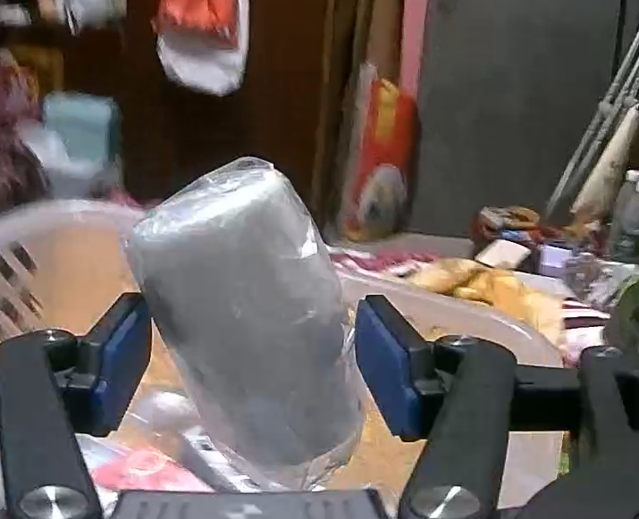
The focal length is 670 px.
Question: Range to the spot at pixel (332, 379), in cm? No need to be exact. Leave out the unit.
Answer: 14

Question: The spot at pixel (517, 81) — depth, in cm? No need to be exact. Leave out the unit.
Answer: 240

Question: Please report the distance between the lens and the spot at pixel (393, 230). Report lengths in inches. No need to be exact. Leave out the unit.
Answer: 103

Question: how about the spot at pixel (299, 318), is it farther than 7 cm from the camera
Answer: Yes.

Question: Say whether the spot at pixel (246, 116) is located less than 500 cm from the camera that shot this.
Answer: Yes.

